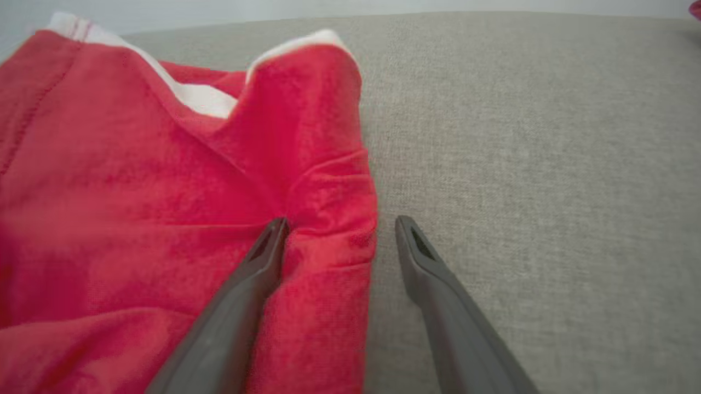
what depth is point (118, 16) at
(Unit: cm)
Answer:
48.4cm
